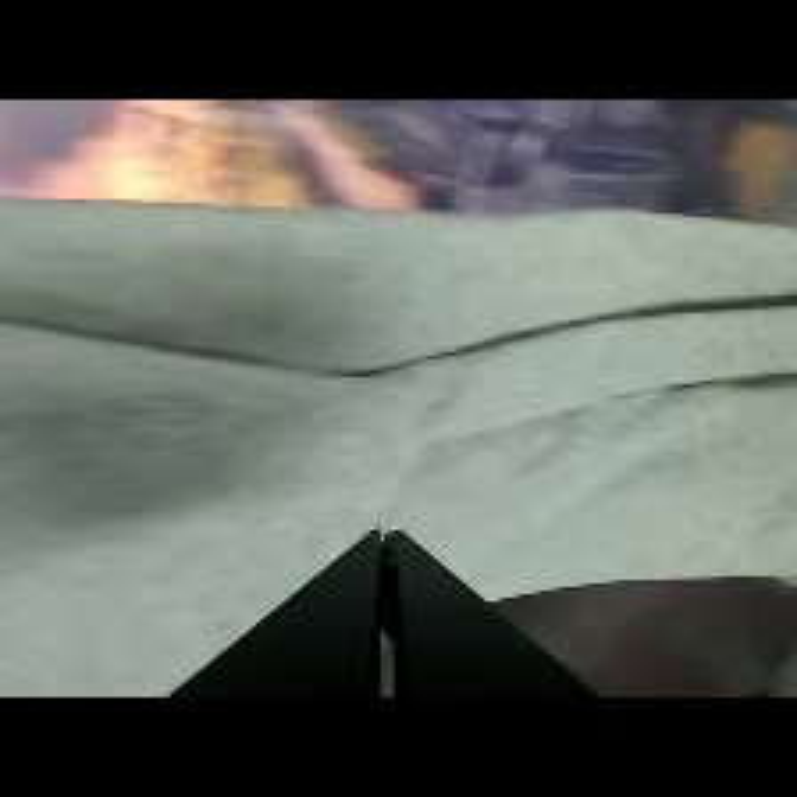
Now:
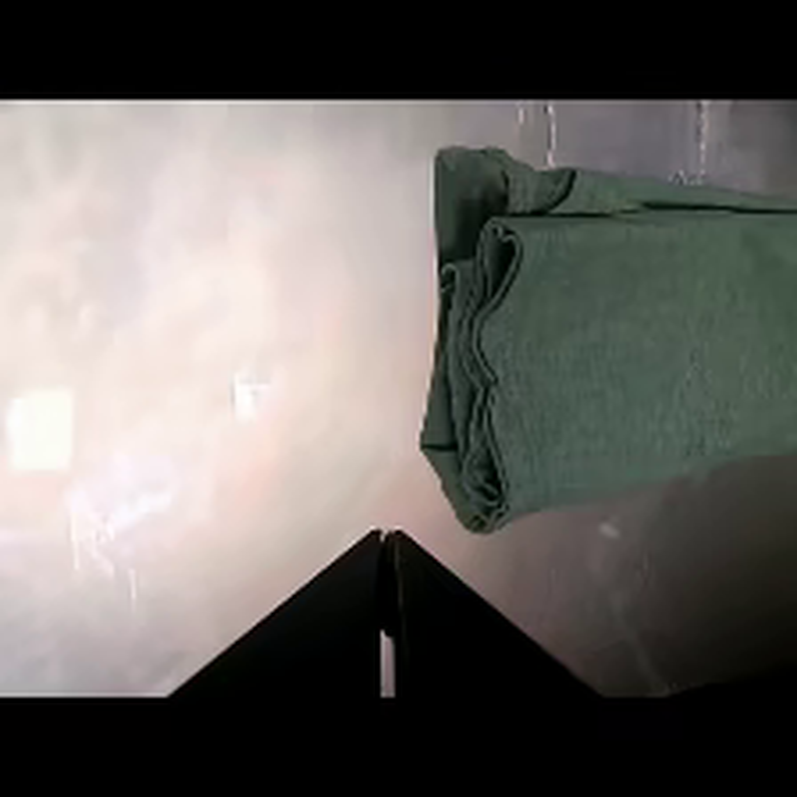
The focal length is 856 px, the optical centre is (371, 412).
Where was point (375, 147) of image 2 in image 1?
out of view
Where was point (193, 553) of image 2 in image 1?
out of view
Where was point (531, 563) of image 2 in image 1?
out of view
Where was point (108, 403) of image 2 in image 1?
out of view
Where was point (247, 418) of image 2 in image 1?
out of view
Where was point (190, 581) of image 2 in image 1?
out of view
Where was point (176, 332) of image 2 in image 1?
out of view
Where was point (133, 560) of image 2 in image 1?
out of view
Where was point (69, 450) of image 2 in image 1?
out of view
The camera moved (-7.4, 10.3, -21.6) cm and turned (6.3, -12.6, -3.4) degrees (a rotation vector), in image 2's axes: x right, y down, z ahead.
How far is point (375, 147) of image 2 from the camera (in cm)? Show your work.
Same point in image 1: out of view, so can't triangulate
Estimated depth ≈ 42.0 cm
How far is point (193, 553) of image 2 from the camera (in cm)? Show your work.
Same point in image 1: out of view, so can't triangulate
Estimated depth ≈ 41.6 cm
